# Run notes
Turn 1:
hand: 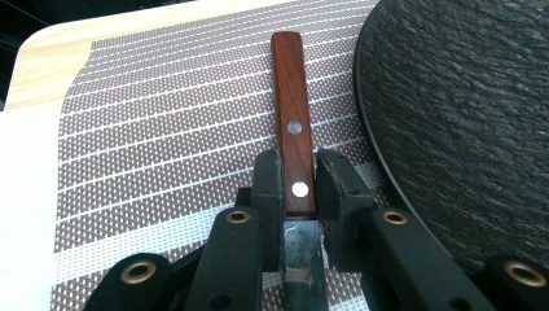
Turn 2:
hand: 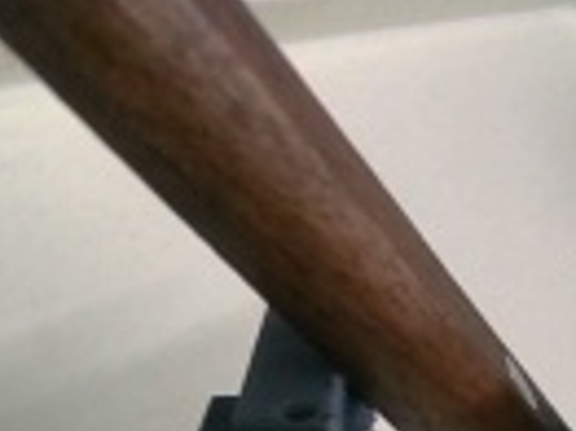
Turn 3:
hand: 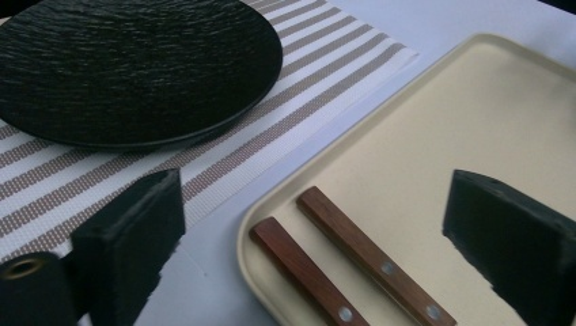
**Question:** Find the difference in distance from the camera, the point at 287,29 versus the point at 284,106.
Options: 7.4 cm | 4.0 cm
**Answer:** 7.4 cm

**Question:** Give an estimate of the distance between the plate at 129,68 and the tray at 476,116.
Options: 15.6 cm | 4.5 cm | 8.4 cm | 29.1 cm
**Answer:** 29.1 cm

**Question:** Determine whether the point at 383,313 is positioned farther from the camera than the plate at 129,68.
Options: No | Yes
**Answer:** No

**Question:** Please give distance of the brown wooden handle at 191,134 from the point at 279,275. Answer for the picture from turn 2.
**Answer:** 1.5 cm

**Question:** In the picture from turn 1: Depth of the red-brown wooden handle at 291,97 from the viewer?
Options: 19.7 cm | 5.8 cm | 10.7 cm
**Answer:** 10.7 cm

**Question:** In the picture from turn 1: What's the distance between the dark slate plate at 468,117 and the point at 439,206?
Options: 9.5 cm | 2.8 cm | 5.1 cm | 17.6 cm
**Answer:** 5.1 cm

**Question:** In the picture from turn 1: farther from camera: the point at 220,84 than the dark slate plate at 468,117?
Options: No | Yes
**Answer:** Yes

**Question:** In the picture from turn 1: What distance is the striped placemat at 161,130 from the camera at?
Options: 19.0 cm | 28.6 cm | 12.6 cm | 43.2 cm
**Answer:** 12.6 cm

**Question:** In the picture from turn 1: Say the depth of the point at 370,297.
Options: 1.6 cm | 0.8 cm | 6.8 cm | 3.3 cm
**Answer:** 6.8 cm

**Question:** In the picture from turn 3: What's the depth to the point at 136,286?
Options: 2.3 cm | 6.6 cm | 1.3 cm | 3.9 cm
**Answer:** 6.6 cm

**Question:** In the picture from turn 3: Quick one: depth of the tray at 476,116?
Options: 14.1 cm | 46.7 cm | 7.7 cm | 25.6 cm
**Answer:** 25.6 cm

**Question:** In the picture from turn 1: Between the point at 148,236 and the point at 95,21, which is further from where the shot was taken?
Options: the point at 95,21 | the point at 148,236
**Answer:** the point at 95,21

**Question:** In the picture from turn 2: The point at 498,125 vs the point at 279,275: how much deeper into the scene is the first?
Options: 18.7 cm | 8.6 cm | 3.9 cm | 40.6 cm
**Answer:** 18.7 cm

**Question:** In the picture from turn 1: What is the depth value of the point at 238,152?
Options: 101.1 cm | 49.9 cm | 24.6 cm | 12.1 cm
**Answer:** 12.1 cm

